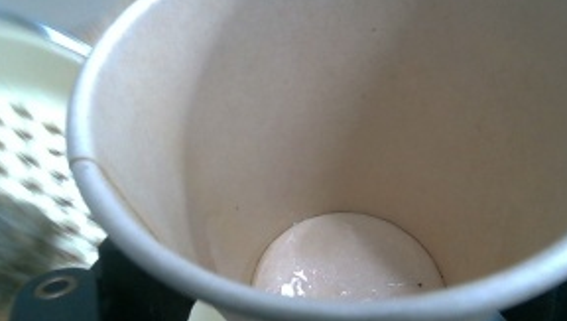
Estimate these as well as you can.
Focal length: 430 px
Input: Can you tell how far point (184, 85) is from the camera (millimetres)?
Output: 89 millimetres
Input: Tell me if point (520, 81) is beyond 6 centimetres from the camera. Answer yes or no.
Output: yes
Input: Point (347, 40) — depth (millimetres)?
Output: 102 millimetres
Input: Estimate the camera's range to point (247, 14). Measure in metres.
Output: 0.092 metres
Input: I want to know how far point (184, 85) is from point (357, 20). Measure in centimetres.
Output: 4.2 centimetres
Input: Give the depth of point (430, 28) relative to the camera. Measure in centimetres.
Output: 9.3 centimetres
